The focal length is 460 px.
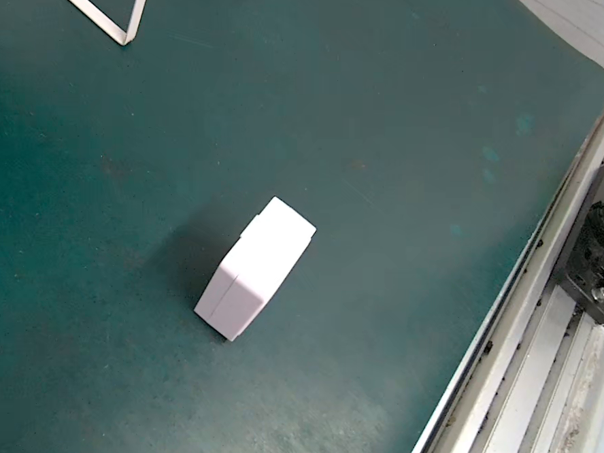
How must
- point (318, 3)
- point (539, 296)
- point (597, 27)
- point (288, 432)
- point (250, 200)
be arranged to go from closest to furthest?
point (288, 432), point (250, 200), point (539, 296), point (318, 3), point (597, 27)

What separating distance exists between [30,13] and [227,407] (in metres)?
0.294

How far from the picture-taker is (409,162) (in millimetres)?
452

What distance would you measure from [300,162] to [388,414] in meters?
0.182

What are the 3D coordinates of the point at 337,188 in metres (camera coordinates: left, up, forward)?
(-0.022, 0.026, 0.389)

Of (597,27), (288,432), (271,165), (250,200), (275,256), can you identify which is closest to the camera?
(275,256)

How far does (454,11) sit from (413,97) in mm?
180

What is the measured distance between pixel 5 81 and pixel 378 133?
310 mm

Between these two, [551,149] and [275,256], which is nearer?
[275,256]

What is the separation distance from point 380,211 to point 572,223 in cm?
21.3

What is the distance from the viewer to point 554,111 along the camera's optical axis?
2.047 feet

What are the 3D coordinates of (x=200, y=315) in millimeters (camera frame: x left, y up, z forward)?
(62, -50, 271)

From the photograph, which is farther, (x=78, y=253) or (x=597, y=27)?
(x=597, y=27)

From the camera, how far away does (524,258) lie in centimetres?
48.0

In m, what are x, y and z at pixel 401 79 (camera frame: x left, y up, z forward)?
(-0.086, 0.130, 0.506)

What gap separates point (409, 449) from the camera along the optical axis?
12.29 inches

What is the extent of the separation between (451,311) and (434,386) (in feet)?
0.210

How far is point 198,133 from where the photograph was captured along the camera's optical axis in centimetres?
34.0

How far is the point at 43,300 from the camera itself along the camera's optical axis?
224 mm

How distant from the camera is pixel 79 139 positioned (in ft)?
0.928

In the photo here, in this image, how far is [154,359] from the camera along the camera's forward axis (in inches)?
9.66

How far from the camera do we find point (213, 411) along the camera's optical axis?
0.251 meters

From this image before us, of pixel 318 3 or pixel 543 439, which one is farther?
pixel 318 3
